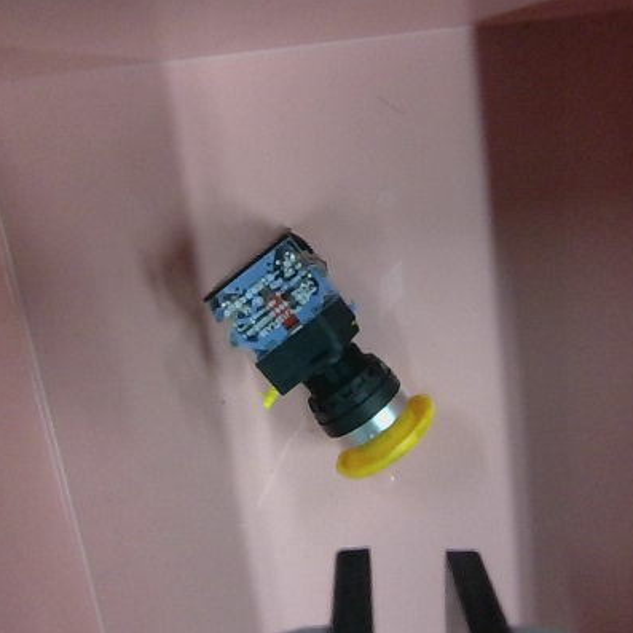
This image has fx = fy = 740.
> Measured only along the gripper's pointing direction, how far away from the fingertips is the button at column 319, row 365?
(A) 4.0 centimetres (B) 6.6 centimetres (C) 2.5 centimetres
B
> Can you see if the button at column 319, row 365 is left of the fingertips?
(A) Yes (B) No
A
